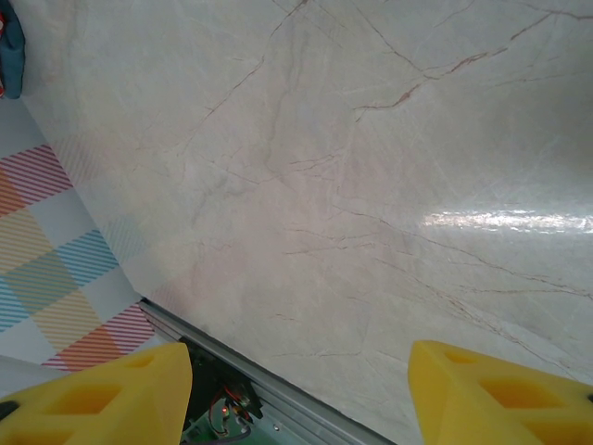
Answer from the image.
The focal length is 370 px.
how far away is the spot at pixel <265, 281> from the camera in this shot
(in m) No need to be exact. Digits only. 0.28
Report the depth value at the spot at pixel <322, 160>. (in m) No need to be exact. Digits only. 0.17
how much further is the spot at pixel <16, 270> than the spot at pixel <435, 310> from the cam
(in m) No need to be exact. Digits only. 0.45
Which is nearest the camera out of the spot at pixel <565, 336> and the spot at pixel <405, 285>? spot at pixel <565, 336>
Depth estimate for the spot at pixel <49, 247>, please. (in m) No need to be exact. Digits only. 0.65
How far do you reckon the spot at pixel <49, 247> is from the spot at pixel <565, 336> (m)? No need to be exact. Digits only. 0.75
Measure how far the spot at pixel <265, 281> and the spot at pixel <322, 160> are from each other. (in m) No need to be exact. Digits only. 0.13
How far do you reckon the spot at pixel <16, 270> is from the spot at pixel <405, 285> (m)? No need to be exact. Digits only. 0.70
